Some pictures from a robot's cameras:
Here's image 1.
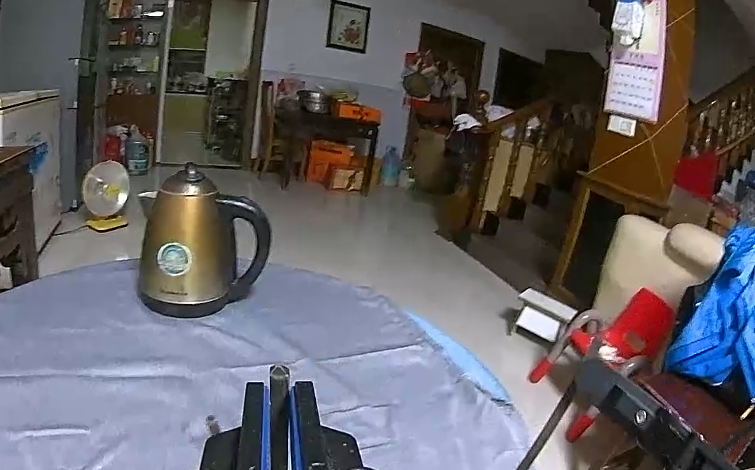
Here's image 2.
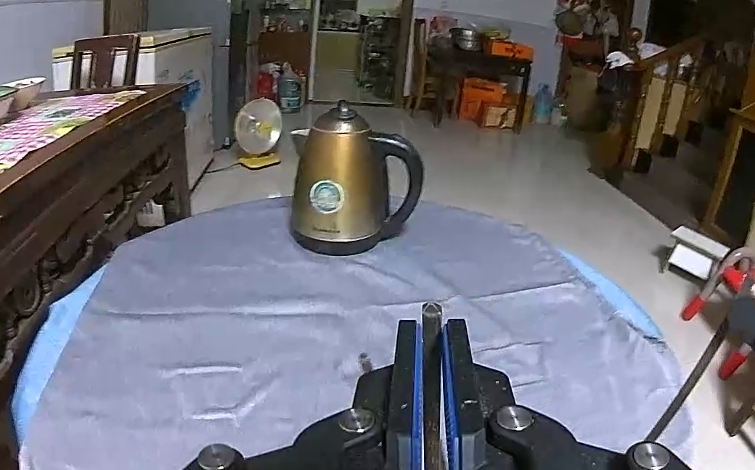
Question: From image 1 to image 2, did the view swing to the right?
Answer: No.

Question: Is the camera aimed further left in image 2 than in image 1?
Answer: Yes.

